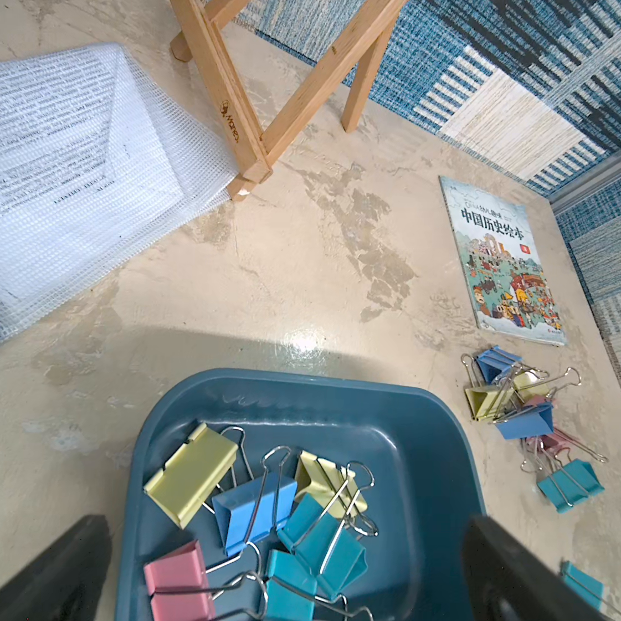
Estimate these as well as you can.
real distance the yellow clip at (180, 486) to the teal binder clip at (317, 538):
0.091 m
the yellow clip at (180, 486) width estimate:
0.032 m
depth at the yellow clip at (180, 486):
0.216 m
